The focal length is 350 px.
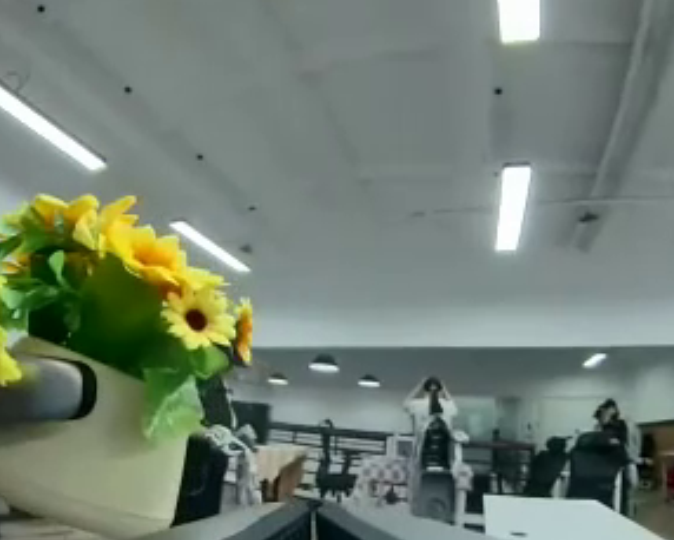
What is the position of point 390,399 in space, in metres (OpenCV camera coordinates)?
(0.866, 2.067, 5.427)

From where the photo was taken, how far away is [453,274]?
460.6 centimetres

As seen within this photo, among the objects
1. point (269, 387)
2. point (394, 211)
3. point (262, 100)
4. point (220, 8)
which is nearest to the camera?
point (220, 8)

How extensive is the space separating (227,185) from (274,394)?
12.380 feet

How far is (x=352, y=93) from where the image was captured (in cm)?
291.4

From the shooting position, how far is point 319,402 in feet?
18.94

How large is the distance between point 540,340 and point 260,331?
3.87 meters

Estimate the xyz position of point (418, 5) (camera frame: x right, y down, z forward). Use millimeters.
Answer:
(545, -1795, 2167)

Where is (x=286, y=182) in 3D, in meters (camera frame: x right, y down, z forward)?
(-0.573, -1.005, 4.061)

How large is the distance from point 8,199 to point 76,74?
4.596 ft

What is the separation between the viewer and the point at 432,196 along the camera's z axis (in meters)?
4.00

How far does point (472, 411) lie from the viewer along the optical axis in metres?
5.65

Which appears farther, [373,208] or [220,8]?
[373,208]

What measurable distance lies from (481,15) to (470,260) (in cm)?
303.7

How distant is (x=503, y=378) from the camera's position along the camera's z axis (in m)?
5.71

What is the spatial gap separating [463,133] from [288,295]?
3328mm

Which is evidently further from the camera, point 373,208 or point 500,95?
point 373,208

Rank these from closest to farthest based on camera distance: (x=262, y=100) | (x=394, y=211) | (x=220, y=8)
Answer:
(x=220, y=8), (x=262, y=100), (x=394, y=211)

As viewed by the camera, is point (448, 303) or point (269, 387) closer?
point (448, 303)

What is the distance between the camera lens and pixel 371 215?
4460 millimetres

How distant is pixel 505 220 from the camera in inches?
111.79

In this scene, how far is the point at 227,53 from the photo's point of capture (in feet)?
8.62

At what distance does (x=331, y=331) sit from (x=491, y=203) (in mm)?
2628
